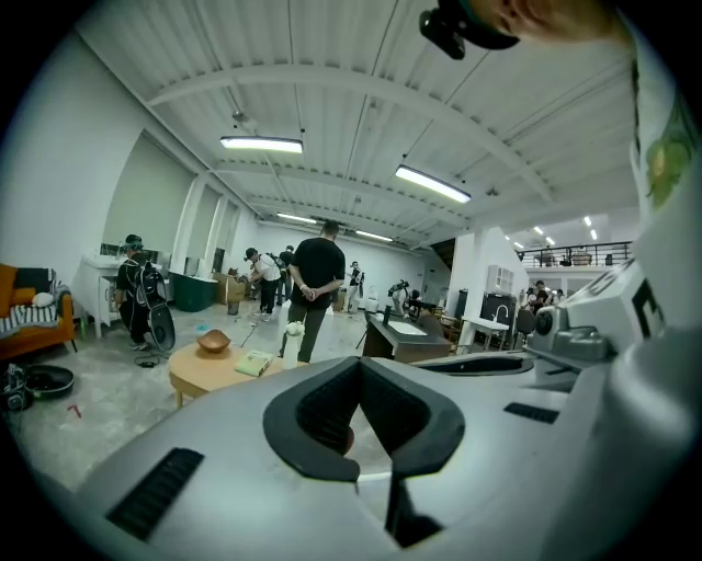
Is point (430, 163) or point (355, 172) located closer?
point (430, 163)

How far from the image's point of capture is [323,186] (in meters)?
3.18

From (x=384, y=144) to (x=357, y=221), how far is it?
2.70 meters

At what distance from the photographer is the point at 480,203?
242.5cm

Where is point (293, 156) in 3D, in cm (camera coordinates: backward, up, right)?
(-224.4, 198.9, -99.7)

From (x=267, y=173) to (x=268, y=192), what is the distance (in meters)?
1.37

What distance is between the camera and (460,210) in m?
2.94

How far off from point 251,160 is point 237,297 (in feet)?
9.77

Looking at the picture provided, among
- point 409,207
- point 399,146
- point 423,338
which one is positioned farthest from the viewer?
point 409,207

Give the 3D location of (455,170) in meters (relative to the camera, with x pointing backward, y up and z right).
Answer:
(-1.880, 1.525, 1.429)

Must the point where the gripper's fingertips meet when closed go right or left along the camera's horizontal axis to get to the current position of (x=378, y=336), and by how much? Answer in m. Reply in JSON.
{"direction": "right", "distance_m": 0.264}

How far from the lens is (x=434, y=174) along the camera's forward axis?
2.12 metres

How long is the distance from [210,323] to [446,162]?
4153mm

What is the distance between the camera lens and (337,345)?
2530 millimetres

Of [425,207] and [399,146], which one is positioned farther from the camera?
[425,207]

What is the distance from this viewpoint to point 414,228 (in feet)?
14.66

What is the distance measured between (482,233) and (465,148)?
6.303 feet

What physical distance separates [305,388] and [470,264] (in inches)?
171.20

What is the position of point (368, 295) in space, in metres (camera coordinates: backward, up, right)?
(-4.720, -0.504, 0.385)

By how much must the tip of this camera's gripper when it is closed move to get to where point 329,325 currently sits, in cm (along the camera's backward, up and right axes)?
(-209.2, -60.9, -35.1)

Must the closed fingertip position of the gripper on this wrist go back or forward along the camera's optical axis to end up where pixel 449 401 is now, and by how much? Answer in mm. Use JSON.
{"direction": "back", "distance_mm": 58}

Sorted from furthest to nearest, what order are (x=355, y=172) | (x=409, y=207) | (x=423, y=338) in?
(x=409, y=207) > (x=355, y=172) > (x=423, y=338)

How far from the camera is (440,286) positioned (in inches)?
185.47

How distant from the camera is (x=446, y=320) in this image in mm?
3249

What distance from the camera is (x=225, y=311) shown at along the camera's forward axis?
2.69m

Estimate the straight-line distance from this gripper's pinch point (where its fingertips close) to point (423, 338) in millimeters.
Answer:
1285

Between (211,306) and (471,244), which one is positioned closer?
(211,306)
